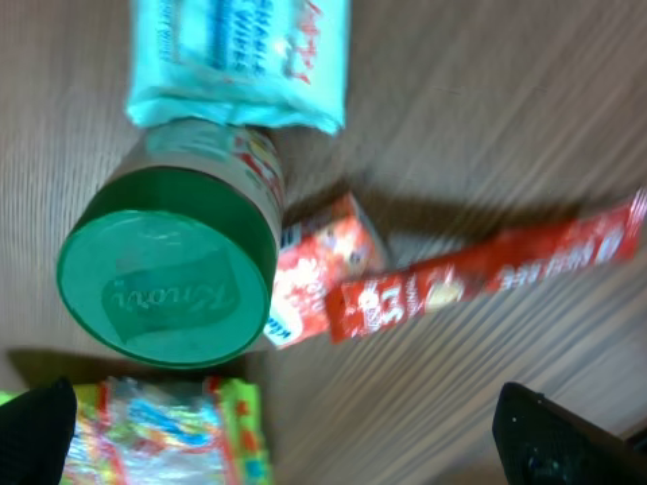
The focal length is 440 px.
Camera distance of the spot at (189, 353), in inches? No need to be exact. approx. 6 inches
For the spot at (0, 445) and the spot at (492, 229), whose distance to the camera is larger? the spot at (492, 229)
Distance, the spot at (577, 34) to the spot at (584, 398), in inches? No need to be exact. approx. 9 inches
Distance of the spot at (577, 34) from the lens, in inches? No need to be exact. approx. 7 inches
